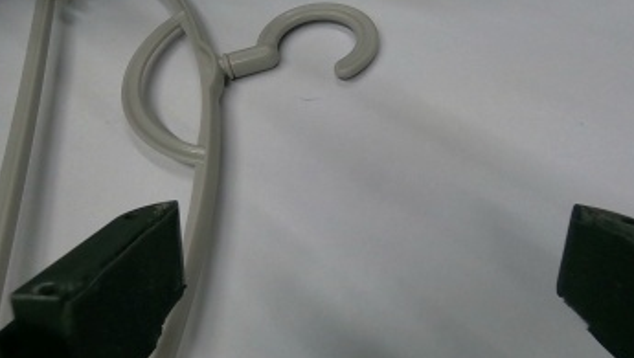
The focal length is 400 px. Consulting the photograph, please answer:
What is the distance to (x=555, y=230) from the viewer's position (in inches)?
5.55

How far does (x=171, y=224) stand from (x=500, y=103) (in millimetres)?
154

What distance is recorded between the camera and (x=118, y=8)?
10.87 inches

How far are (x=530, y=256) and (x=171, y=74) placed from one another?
0.649 feet

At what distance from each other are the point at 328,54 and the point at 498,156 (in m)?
0.104

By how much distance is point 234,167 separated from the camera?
181 millimetres

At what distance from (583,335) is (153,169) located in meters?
0.181

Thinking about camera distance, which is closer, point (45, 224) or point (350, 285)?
point (350, 285)

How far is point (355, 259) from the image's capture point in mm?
147

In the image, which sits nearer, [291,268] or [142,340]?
[142,340]

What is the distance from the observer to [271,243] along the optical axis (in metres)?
0.157

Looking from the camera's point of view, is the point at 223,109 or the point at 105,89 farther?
the point at 105,89

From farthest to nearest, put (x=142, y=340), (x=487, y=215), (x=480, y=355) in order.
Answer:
(x=487, y=215)
(x=480, y=355)
(x=142, y=340)

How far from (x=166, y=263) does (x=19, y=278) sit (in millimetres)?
127

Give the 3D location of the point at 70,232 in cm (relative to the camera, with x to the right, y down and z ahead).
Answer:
(-10.6, 2.3, 17.5)

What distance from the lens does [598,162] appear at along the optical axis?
15.4 centimetres

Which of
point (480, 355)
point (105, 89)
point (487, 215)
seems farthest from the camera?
point (105, 89)

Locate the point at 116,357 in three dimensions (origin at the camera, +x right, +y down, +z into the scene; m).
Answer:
(-0.033, 0.030, 0.066)

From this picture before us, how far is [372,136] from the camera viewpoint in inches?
7.03

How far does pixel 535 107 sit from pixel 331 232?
4.21 inches

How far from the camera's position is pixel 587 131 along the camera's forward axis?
6.40 inches

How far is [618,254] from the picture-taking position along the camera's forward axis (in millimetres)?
73

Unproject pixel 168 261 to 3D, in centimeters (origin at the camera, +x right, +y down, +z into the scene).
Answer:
(-3.0, 1.7, 8.1)
